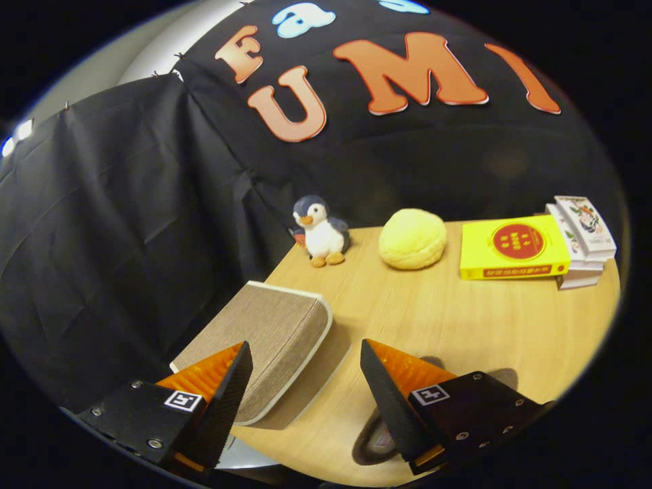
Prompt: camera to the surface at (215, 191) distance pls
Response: 0.937 metres.

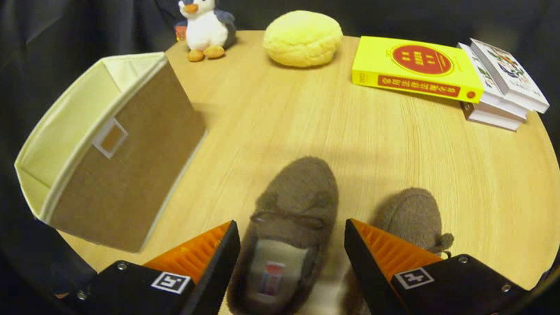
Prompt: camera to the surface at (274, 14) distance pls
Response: 0.615 metres.

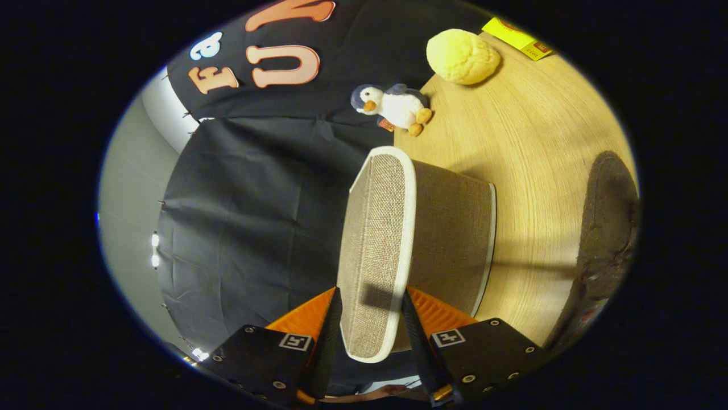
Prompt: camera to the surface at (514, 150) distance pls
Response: 0.192 metres.

